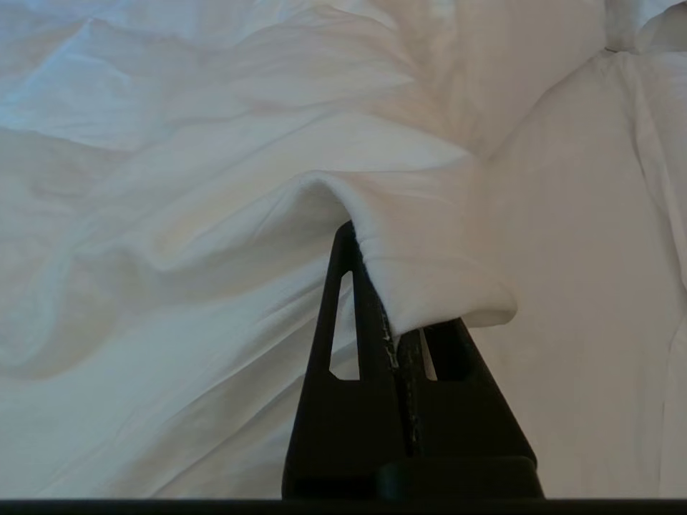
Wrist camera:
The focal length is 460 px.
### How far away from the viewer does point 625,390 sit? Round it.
Close to 45 centimeters.

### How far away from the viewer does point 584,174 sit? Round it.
Close to 65 centimeters.

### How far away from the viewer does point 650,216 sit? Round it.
Close to 60 centimeters.

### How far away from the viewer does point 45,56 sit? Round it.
Close to 70 centimeters.

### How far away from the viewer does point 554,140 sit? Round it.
Close to 70 centimeters.

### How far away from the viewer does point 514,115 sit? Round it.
Close to 70 centimeters.

